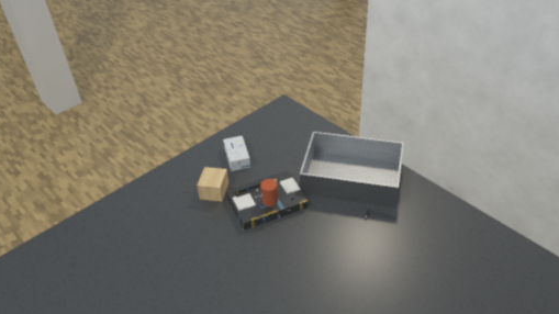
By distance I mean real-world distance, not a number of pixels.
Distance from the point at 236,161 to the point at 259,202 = 0.107 meters
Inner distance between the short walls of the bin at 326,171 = 0.155 meters
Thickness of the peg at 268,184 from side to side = 0.026 meters
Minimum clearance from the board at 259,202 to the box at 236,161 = 0.052 meters
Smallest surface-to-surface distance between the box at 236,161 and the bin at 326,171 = 0.102 meters
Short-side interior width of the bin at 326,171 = 0.107 meters
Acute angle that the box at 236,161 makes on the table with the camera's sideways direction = 75 degrees
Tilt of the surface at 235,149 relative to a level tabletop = 0 degrees
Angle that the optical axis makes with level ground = 42 degrees
